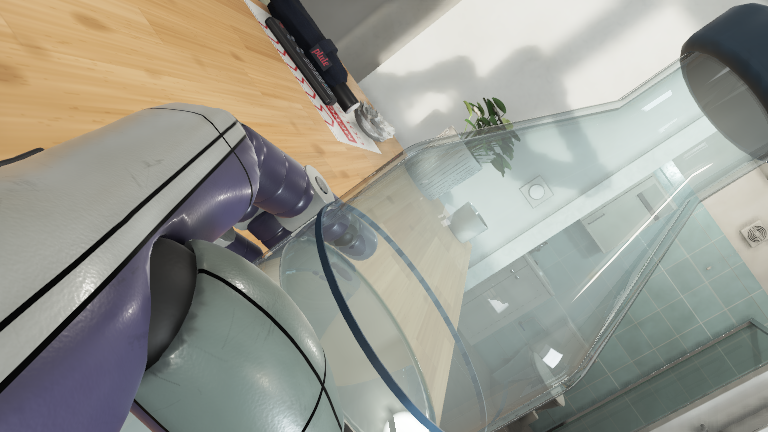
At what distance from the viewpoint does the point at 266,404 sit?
83 mm

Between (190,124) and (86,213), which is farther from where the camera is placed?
(190,124)

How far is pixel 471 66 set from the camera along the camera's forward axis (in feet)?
6.085

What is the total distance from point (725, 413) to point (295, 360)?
7.642ft

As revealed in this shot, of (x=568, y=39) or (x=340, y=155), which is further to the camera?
(x=568, y=39)

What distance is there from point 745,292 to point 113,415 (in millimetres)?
4870

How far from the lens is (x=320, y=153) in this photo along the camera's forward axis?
0.709m

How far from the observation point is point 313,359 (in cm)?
9.1

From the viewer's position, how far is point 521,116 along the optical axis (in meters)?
1.844

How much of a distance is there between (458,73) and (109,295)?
1.895 m

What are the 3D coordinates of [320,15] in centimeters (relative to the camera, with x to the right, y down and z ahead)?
(-32.5, -102.7, 272.5)

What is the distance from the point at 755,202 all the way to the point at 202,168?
474.8 centimetres

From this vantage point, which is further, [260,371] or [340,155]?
[340,155]

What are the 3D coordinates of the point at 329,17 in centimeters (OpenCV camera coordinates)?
(-27.9, -101.4, 271.8)

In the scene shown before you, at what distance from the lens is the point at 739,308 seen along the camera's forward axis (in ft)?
13.298

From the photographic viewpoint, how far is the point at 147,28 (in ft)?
1.576

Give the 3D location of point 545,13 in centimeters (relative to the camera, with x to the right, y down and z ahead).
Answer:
(54.2, -68.0, 178.6)

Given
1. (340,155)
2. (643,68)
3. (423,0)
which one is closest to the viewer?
(340,155)

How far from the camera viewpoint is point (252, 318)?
0.270 feet

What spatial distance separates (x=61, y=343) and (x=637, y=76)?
6.456 ft

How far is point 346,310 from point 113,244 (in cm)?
6.2

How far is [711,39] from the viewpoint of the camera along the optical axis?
0.126m

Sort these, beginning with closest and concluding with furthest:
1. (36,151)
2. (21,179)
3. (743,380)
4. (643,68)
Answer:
(21,179) < (36,151) < (643,68) < (743,380)
